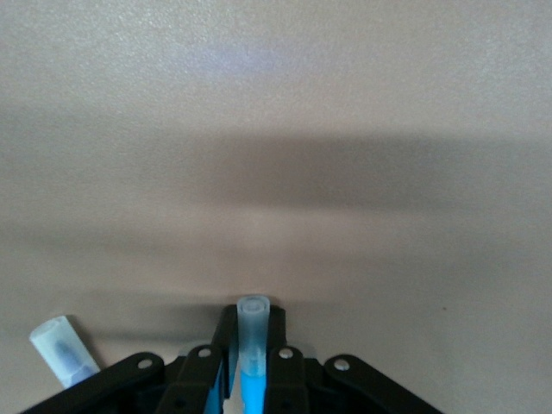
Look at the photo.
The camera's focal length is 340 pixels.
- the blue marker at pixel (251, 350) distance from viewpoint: 14.5 cm
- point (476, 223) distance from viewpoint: 14.5 cm
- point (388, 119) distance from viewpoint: 13.1 cm
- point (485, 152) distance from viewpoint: 13.6 cm
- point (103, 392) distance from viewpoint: 9.6 cm
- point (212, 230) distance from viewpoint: 14.5 cm
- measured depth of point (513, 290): 15.5 cm
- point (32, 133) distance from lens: 13.1 cm
